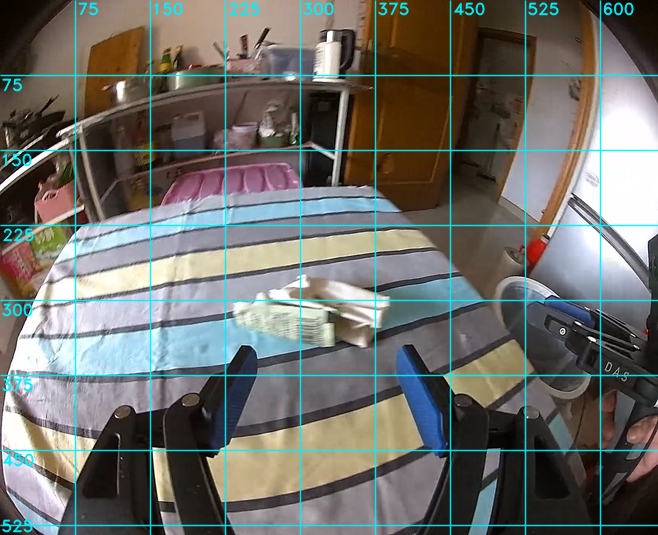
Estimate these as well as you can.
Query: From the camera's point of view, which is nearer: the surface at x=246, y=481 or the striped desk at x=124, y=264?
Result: The surface at x=246, y=481.
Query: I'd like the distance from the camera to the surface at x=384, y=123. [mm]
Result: 1041 mm.
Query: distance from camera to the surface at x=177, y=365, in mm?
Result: 166 mm.
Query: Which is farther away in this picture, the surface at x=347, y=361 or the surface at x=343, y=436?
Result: The surface at x=347, y=361.
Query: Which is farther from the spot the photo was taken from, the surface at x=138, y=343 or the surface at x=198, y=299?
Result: The surface at x=198, y=299.
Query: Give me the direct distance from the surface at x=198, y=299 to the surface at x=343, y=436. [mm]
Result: 173 mm.
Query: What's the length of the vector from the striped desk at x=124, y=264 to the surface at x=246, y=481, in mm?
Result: 278 mm.
